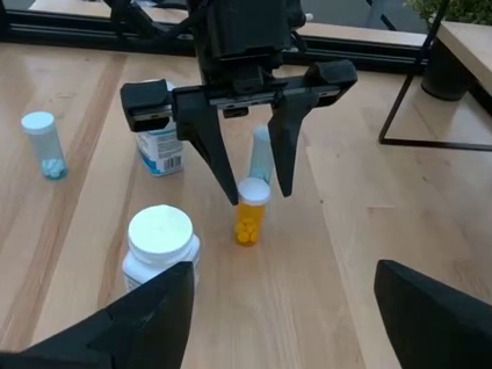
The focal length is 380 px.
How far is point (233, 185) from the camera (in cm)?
29.5
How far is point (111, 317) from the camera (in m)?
0.07
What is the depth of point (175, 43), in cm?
55.5
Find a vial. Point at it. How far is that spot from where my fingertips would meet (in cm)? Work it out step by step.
Where the fingertips would meet: at (284, 275), depth ≈ 10.9 cm
Vial: at (38, 121), depth ≈ 32.5 cm
Ahead = object depth − fingertip depth = 32.5 − 10.9 = 21.6 cm
Right of the fingertips ≈ -19.3 cm
Down from the fingertips ≈ -9.7 cm
Distance = √(ahead² + right² + down²) = √(21.6² + (-19.3)² + (-9.7)²) = 30.5 cm
